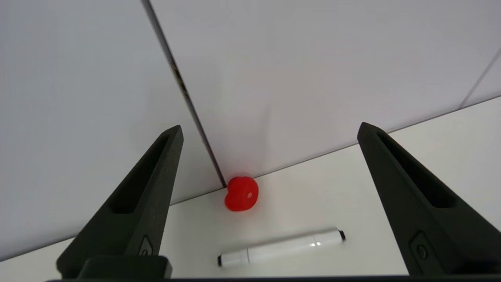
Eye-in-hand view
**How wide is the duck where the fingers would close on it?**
4.3 cm

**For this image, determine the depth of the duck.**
34.4 cm

